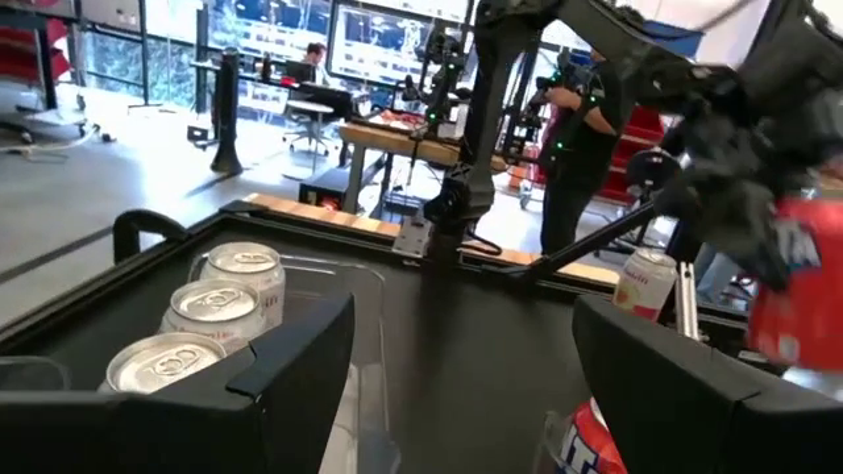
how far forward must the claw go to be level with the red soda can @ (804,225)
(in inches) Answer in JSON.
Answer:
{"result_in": 8.6}
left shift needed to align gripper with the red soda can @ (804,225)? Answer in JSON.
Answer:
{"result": false}
